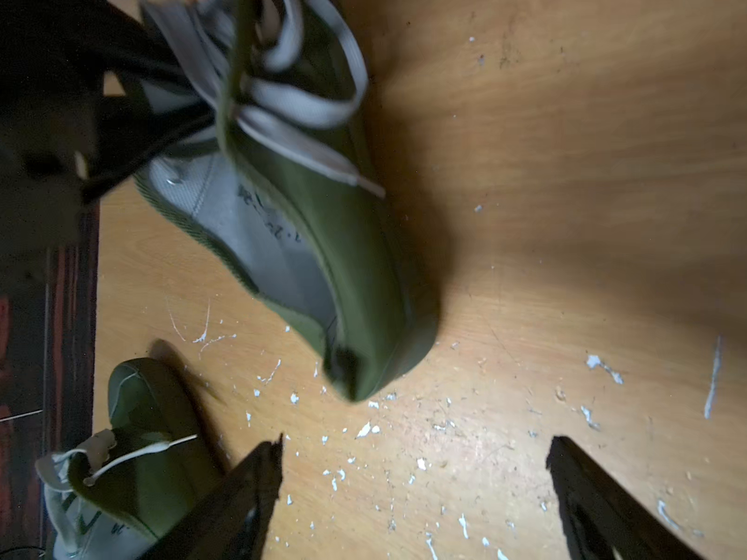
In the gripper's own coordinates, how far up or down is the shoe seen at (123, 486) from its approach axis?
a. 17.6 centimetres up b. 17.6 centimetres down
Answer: b. 17.6 centimetres down
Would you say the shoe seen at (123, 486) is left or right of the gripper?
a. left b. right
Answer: a. left
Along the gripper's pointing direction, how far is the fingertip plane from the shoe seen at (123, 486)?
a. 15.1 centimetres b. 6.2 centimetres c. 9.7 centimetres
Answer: c. 9.7 centimetres
